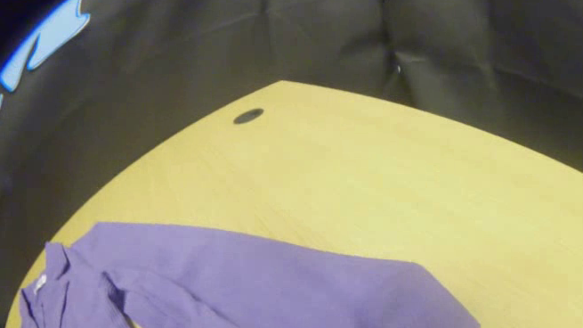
### Kindly provide the distance between the spot at (352, 205) and the wooden table at (436, 188). In centimeters, please.
7.4 cm

### i need the depth for the spot at (546, 178)
In centimeters, please.
18.4 cm

### How far does the wooden table at (436, 188) lie from the point of view of this shot (centimeters)?
21.9 cm

### The spot at (304, 267) is how far from the spot at (546, 178) (centimeters)?
23.4 cm

### Which sits further from the lens, the spot at (405, 84) or the spot at (532, 131)?
the spot at (405, 84)

### Is it the spot at (352, 205) or the spot at (433, 69) that's closer to the camera?
the spot at (352, 205)

### For this image, determine the depth of the spot at (304, 267). In centimeters, please.
19.1 cm

### How far does the spot at (380, 172) lie from the point of view of this shot (centimeters)?
26.0 cm

